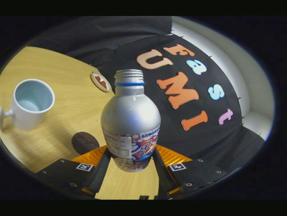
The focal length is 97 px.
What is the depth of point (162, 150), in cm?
12.0
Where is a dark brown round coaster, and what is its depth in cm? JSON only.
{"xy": [85, 142], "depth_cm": 25.6}
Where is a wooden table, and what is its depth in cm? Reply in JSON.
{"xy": [67, 99], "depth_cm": 28.6}
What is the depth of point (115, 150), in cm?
10.6
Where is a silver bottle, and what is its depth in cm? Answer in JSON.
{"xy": [130, 119], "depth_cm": 8.7}
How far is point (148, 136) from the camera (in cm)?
9.5
